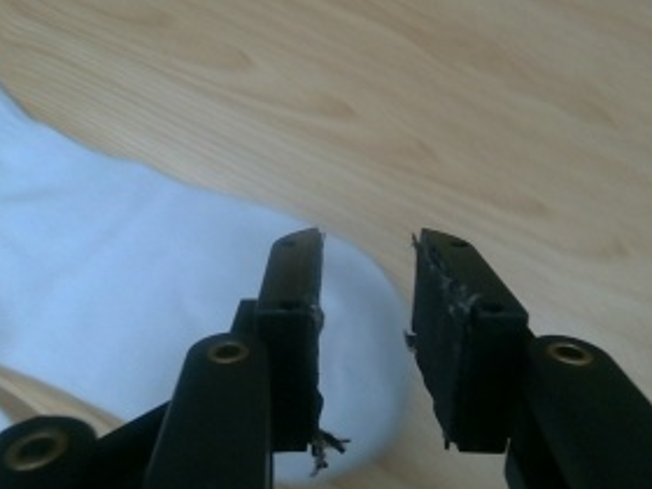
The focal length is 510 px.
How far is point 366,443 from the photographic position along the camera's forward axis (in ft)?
0.520

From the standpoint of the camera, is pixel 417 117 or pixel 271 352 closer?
pixel 271 352

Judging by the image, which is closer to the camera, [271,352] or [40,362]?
[271,352]

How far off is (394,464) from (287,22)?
186 millimetres

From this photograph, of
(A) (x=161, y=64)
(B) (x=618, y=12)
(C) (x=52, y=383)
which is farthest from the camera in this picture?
(B) (x=618, y=12)

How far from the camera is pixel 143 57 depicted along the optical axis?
21.1 cm

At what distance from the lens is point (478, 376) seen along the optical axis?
76 millimetres

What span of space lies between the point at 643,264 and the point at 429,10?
144 mm

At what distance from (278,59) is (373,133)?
54 mm

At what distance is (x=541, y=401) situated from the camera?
2.55 inches

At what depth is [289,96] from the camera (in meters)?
0.210

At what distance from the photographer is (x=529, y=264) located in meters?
0.189

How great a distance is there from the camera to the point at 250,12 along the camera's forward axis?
0.741 ft

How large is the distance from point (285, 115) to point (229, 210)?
4.8 centimetres

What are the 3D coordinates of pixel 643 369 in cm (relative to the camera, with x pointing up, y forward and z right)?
(-4.4, 17.7, 11.1)

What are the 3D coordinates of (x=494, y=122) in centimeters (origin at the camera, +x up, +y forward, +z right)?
(5.1, 21.4, 7.1)

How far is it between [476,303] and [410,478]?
0.102m

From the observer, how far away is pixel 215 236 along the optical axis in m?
0.182

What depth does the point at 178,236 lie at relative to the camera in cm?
18.0

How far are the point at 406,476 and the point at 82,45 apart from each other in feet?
0.683

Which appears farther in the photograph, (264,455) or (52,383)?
(52,383)

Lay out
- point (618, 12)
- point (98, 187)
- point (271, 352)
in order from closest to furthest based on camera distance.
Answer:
point (271, 352)
point (98, 187)
point (618, 12)

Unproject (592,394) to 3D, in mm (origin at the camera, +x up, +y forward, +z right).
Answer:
(-19, 63, 33)
